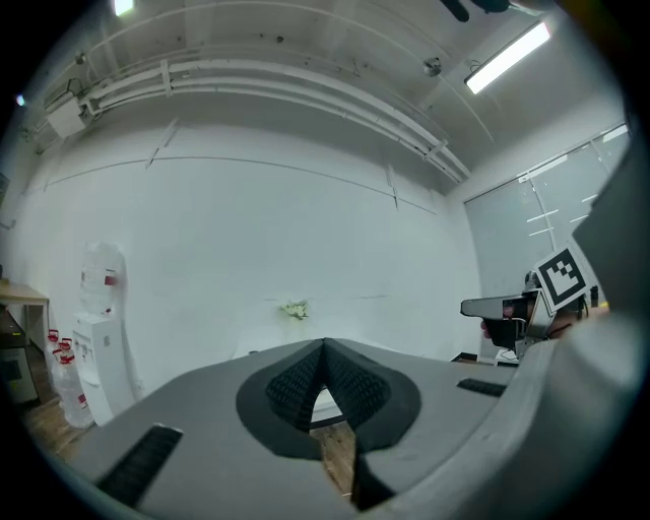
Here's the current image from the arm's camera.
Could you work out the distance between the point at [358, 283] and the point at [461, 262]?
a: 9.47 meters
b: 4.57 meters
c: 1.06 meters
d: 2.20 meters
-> d
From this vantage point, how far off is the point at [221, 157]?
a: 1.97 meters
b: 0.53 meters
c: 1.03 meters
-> c
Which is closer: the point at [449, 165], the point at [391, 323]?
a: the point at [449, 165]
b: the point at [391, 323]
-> b
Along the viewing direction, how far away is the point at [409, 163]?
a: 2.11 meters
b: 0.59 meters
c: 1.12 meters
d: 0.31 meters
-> a
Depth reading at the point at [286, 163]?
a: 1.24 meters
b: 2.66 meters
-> a
